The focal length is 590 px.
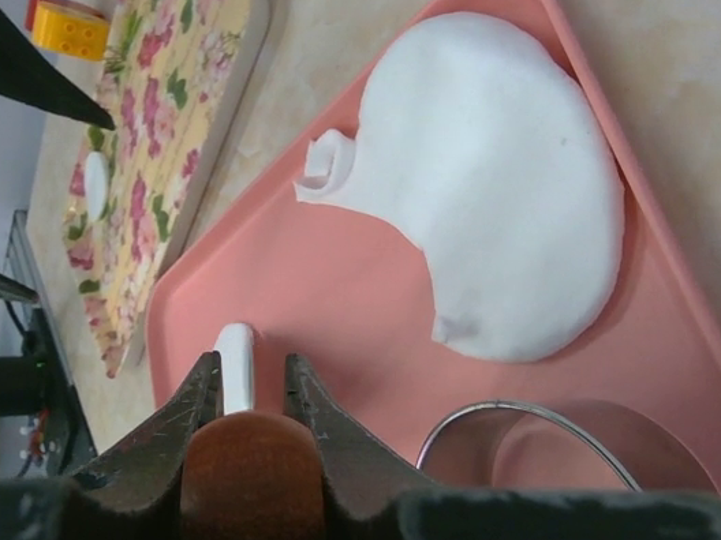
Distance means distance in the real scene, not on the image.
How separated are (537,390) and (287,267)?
139 mm

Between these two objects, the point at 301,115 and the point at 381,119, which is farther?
the point at 301,115

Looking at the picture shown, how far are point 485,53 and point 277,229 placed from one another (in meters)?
0.140

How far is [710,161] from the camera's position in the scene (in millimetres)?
162

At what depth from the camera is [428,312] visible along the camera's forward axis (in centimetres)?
22.1

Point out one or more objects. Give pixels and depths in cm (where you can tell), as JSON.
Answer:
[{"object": "metal ring cutter", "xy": [541, 443]}, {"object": "dough", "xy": [501, 184], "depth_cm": 19.0}]

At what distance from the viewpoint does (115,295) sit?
45.6 centimetres

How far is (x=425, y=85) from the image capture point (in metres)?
0.207

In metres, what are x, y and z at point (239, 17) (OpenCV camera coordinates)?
(-0.069, -0.144, 0.332)

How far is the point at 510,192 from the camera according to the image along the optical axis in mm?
188

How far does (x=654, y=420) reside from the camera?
0.164 m

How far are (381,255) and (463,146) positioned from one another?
59mm

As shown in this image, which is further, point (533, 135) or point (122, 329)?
point (122, 329)

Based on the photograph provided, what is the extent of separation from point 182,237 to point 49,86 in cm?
13.1

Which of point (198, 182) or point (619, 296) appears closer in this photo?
point (619, 296)

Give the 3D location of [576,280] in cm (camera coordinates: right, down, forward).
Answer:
(5.9, 0.3, 17.3)

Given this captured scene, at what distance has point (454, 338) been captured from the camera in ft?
0.665

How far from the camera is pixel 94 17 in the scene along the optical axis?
50.3 cm
